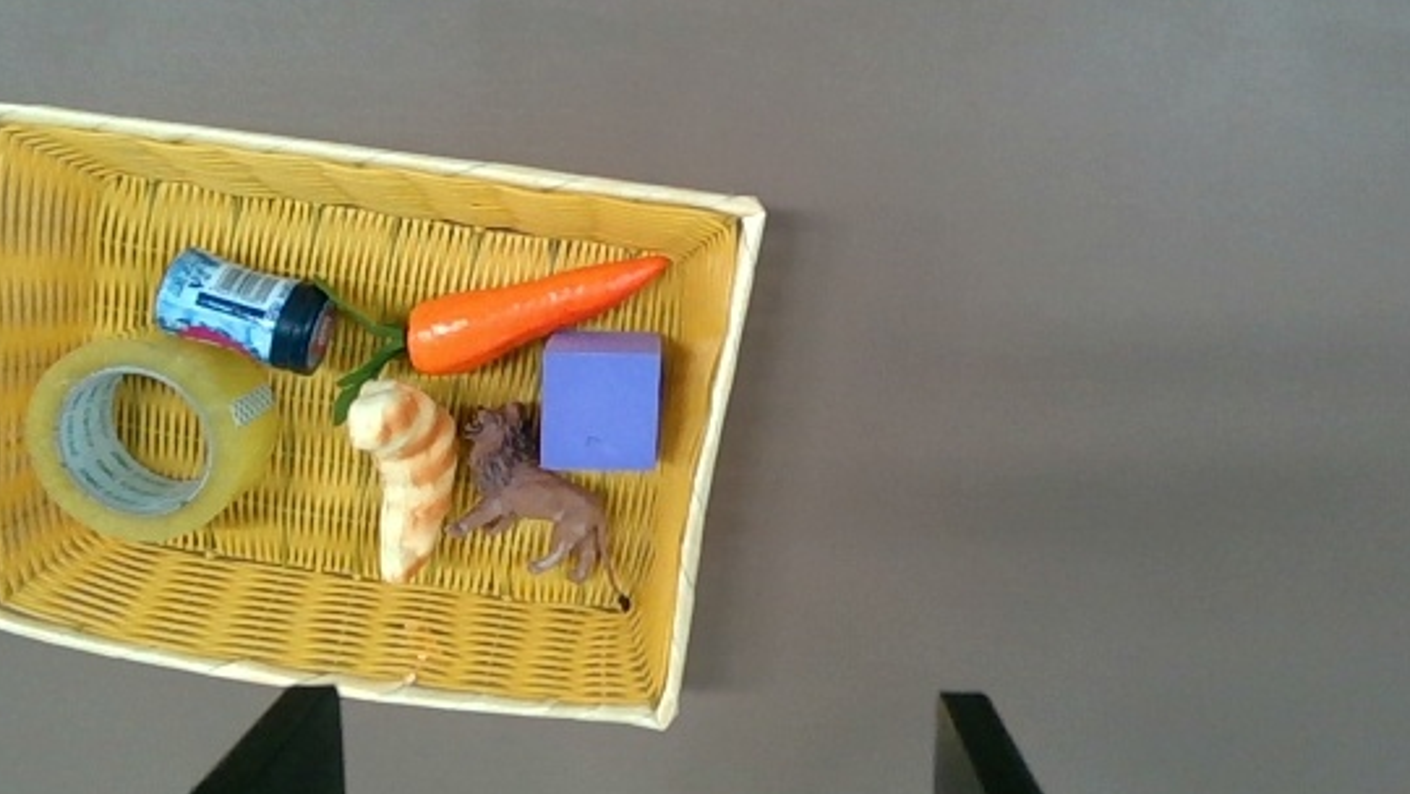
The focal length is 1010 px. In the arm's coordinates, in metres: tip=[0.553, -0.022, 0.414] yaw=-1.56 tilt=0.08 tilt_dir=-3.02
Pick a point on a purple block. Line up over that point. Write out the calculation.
Purple block: pixel (601, 380)
Spot straight below the gripper: (682, 311)
Gap right in the picture ≈ -0.040 m
Gap up in the picture ≈ -0.027 m
Picture right, in the arm's axes = (cos(yaw), sin(yaw)) = (cos(-1.56), sin(-1.56)) = (0.011, -1.000)
Picture up, in the arm's axes = (-sin(yaw), cos(yaw)) = (1.000, 0.011)
Move = gap right × picture right + gap up × picture up = -0.040 × (0.011, -1.000) + (-0.027) × (1.000, 0.011) = (-0.027, 0.040) m
Goal = tip + move = (0.553, -0.022) + (-0.027, 0.040) = (0.526, 0.018) m
Length of the move = √((-0.027)² + 0.040²) = 0.048 m
Already lined up (within 0.02 m)? 0.048 ≥ 0.02, so no
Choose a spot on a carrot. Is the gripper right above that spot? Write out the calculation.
Carrot: pixel (463, 330)
Spot straight below the gripper: (682, 311)
Gap right in the picture ≈ -0.115 m
Gap up in the picture ≈ -0.004 m
Picture right, in the arm's axes = (cos(yaw), sin(yaw)) = (cos(-1.56), sin(-1.56)) = (0.011, -1.000)
Picture up, in the arm's axes = (-sin(yaw), cos(yaw)) = (1.000, 0.011)
Move = gap right × picture right + gap up × picture up = -0.115 × (0.011, -1.000) + (-0.004) × (1.000, 0.011) = (-0.005, 0.115) m
Goal = tip + move = (0.553, -0.022) + (-0.005, 0.115) = (0.548, 0.093) m
Length of the move = √((-0.005)² + 0.115²) = 0.115 m
Lined up (within 0.02 m)? 0.115 ≥ 0.02, so no
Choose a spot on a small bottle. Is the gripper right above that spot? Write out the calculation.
Small bottle: pixel (272, 317)
Spot straight below the gripper: (682, 311)
Gap right in the picture ≈ -0.210 m
Gap up in the picture ≈ 0.006 m
Picture right, in the arm's axes = (cos(yaw), sin(yaw)) = (cos(-1.56), sin(-1.56)) = (0.011, -1.000)
Picture up, in the arm's axes = (-sin(yaw), cos(yaw)) = (1.000, 0.011)
Move = gap right × picture right + gap up × picture up = -0.210 × (0.011, -1.000) + 0.006 × (1.000, 0.011) = (0.004, 0.210) m
Goal = tip + move = (0.553, -0.022) + (0.004, 0.210) = (0.557, 0.188) m
Length of the move = √(0.004² + 0.210²) = 0.210 m
Lined up (within 0.02 m)? 0.210 ≥ 0.02, so no
